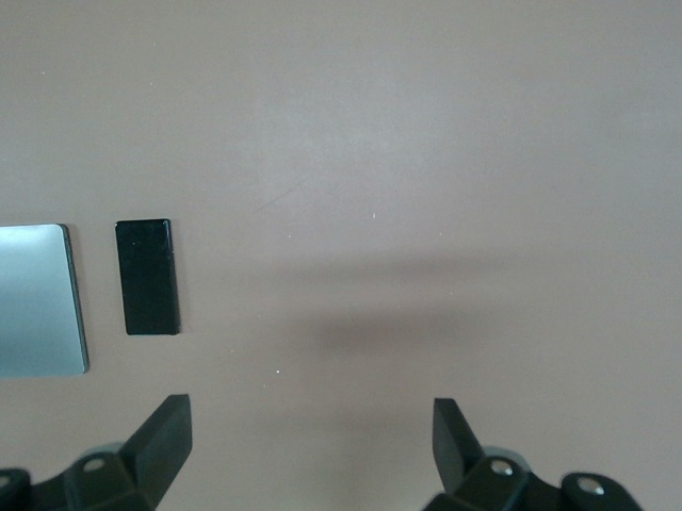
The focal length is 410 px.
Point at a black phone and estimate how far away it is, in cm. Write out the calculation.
Position in the image: (143, 240)
Edge pixels: (142, 221), (153, 333)
Apparent size = √((153 - 142)² + (333 - 221)²) = 113 px
Real size ≈ 15.4 cm
Distance from the camera = focal length × real size / apparent size = 410 × 15.4 / 113 = 55.9 cm
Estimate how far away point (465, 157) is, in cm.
52.0
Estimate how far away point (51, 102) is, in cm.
52.9
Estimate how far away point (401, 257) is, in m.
0.541
